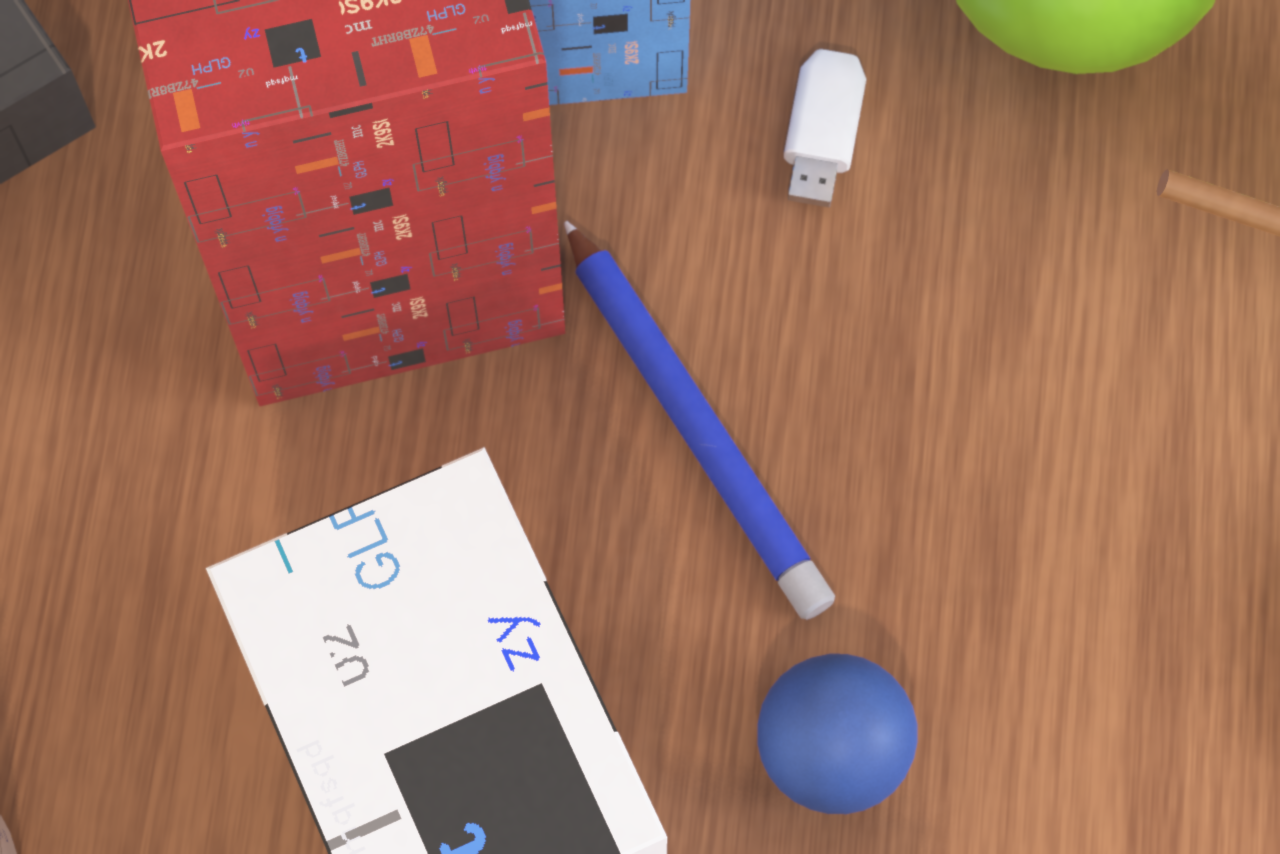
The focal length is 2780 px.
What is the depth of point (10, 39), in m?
0.753
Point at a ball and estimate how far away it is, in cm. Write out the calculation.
Pixel: (837, 733)
Opposite edges: (757, 734), (916, 734)
Size in the image = 916 − 757 = 159 px
True size ≈ 4.0 cm
Depth = focal length × true size / size in the image = 2780 × 4.0 / 159 = 69.9 cm
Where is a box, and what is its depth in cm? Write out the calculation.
Pixel: (360, 178)
Opposite edges: (182, 206), (550, 125)
Size in the image = √((550 − 182)² + (206 − 125)²) = 377 px
True size ≈ 8.6 cm
Depth = focal length × true size / size in the image = 2780 × 8.6 / 377 = 63.4 cm
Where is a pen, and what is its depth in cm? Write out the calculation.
Pixel: (700, 428)
Opposite edges: (565, 223), (821, 612)
Size in the image = √((821 − 565)² + (612 − 223)²) = 466 px
True size ≈ 13.1 cm
Depth = focal length × true size / size in the image = 2780 × 13.1 / 466 = 78.2 cm
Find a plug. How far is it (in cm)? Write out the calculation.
Pixel: (823, 124)
Opposite edges: (790, 121), (855, 134)
Size in the image = √((855 − 790)² + (134 − 121)²) = 66 px
True size ≈ 1.9 cm
Depth = focal length × true size / size in the image = 2780 × 1.9 / 66 = 80.0 cm
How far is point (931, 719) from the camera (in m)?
0.730
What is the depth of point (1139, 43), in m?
0.748
